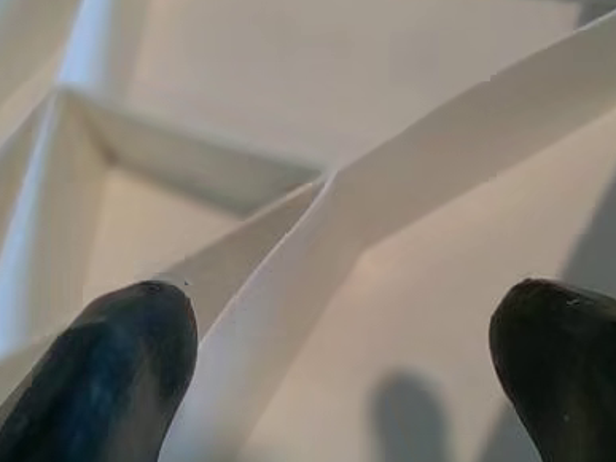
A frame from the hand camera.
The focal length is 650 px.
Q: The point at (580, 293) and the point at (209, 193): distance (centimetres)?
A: approx 11.5 cm
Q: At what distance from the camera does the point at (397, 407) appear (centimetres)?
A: About 13.7 cm.
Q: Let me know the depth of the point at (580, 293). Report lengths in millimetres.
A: Its depth is about 89 mm.
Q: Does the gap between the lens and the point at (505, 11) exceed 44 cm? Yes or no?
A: no
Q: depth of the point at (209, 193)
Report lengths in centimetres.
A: About 18.2 cm from the camera.
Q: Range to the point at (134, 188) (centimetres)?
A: I'd say 19.7 cm.
